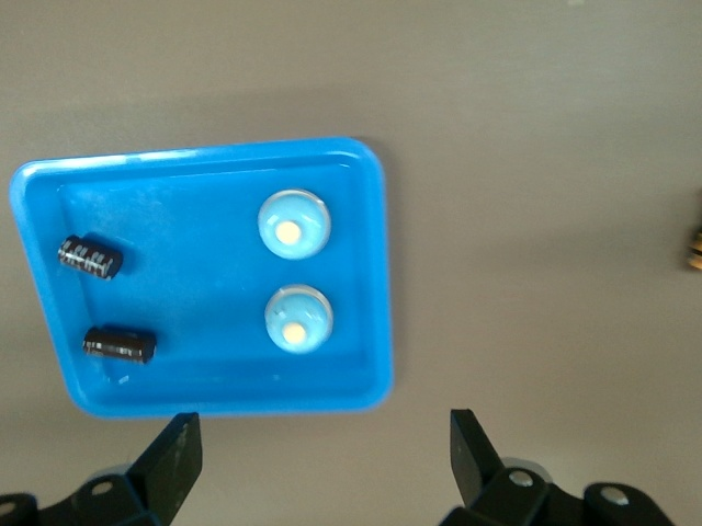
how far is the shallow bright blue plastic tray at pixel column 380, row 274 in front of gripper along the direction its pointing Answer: 22.2 centimeters
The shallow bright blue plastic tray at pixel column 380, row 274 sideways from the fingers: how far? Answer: right by 3.7 centimeters
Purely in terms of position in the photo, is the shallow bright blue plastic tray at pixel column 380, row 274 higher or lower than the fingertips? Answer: higher
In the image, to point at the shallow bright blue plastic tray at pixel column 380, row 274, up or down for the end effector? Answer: up
